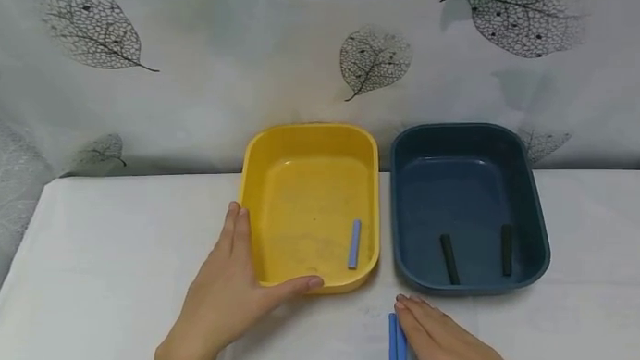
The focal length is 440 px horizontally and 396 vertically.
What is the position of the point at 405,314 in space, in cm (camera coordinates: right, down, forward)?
(8.3, 14.4, 40.5)

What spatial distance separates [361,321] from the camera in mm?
476

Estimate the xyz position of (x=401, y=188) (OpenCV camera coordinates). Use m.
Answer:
(0.106, 0.012, 0.562)

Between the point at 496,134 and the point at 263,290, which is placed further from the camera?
the point at 496,134

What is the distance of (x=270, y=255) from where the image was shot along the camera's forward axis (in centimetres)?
54.4

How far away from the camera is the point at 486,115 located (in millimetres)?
536

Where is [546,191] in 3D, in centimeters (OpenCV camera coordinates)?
(29.9, 1.6, 55.5)

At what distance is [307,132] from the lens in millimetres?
586

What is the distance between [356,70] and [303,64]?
0.188ft

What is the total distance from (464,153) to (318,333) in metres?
0.322

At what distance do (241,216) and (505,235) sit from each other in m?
0.316

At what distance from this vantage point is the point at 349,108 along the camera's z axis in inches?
22.03

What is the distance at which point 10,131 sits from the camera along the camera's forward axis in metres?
0.590

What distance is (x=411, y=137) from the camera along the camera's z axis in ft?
1.982

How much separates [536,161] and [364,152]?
0.238m

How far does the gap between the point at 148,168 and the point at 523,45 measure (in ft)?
1.821

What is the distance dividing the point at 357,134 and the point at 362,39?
15.1 centimetres

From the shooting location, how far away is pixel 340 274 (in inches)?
20.12

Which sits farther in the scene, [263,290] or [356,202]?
[356,202]

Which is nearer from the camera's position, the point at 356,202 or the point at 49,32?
the point at 49,32

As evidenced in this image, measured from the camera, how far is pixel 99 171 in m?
0.697
